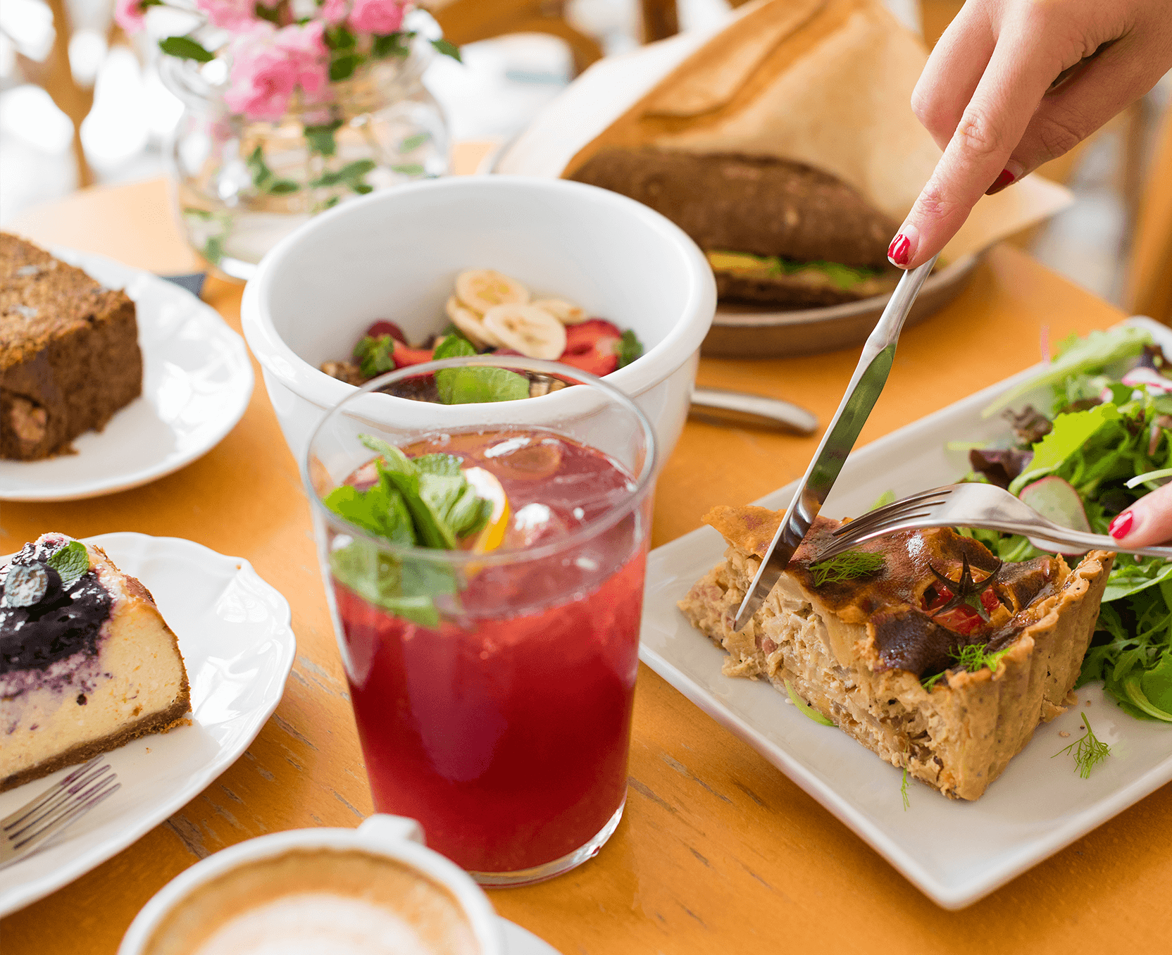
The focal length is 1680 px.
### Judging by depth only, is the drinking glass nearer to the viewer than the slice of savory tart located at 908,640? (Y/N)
Y.

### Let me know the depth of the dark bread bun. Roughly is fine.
The distance from the camera to the dark bread bun is 67 cm.

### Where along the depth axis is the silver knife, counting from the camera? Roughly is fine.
From the viewpoint of this photo, the silver knife is 47 cm away.

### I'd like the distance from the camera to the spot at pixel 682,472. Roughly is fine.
From the lens, the spot at pixel 682,472 is about 58 cm away.

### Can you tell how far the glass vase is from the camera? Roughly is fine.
The range from the camera to the glass vase is 66 cm.

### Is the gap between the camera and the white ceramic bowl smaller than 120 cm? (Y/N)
Y.

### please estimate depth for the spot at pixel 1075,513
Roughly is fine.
In camera coordinates, the spot at pixel 1075,513 has a depth of 54 cm.

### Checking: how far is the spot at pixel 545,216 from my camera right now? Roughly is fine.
The spot at pixel 545,216 sits 58 cm from the camera.

